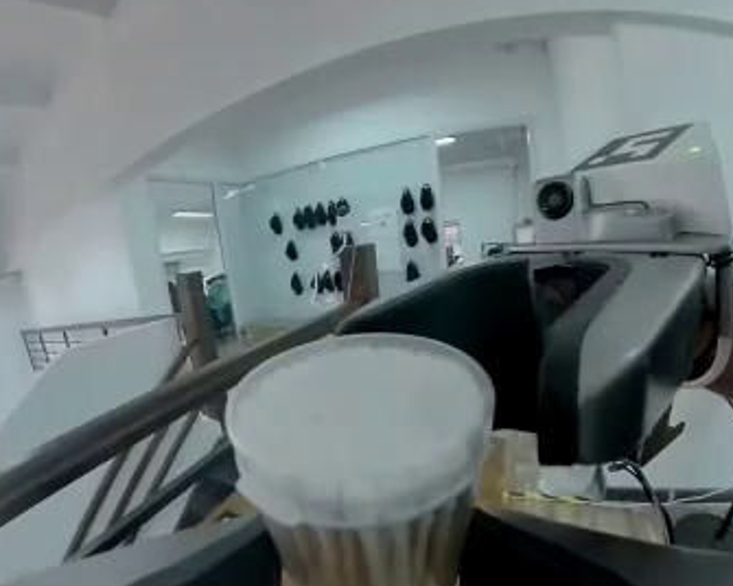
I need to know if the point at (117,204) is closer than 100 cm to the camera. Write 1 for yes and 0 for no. 0
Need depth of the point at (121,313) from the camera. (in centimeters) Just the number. 297.0
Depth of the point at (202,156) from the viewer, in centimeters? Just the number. 372.8
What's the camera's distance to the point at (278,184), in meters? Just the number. 4.039
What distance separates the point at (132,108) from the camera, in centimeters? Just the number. 205.9
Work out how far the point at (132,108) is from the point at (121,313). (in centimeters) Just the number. 198.8
